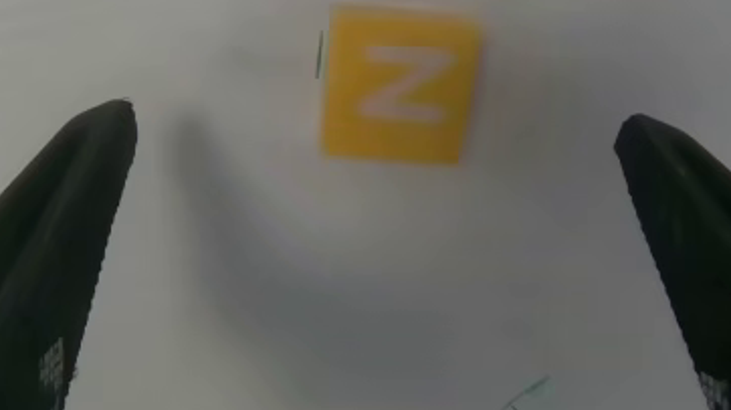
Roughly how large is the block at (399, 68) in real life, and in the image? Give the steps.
True size ≈ 3.1 cm
Endpoints: (392, 160), (405, 11)
Apparent size = √((405 − 392)² + (160 − 11)²) = 150 px
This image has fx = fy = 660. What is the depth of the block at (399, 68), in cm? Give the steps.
Distance = focal length × true size / apparent size = 660 × 3.1 / 150 = 13.6 cm
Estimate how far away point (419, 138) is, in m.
0.137
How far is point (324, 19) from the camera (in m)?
0.140
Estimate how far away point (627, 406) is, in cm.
17.9
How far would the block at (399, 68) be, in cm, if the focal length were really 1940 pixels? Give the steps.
Distance = focal length × true size / apparent size = 1940 × 3.1 / 150 = 40.1 cm
